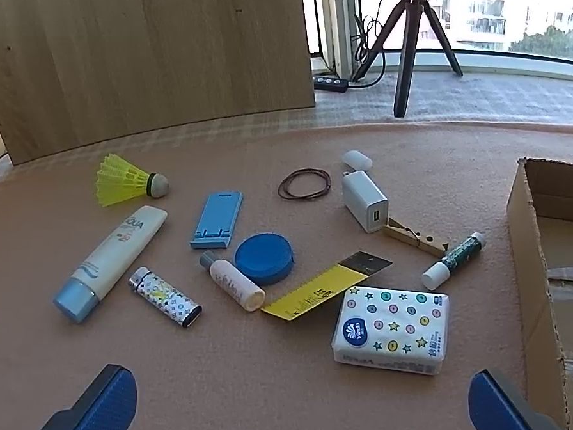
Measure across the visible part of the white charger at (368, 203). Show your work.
True span ≈ 5.7 cm
Edges: (346, 174), (384, 225)
Span in the image = sqrt((384 - 346)^2 + (225 - 174)^2) = 64 px
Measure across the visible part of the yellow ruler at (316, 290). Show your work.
True span ≈ 9.6 cm
Edges: (273, 315), (377, 256)
Span in the image = sqrt((377 - 273)^2 + (315 - 256)^2) = 120 px
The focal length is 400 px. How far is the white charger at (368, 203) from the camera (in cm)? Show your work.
Depth = focal length * true span / span in the image = 400 * 5.7 / 64 = 35.6 cm
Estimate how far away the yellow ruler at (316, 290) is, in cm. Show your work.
Depth = focal length * true span / span in the image = 400 * 9.6 / 120 = 32.0 cm
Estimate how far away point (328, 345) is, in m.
0.285
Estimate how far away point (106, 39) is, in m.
0.451
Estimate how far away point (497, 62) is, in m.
0.565
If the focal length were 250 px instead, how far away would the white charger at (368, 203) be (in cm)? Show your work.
Depth = focal length * true span / span in the image = 250 * 5.7 / 64 = 22.3 cm
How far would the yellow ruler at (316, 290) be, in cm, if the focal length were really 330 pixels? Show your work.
Depth = focal length * true span / span in the image = 330 * 9.6 / 120 = 26.4 cm
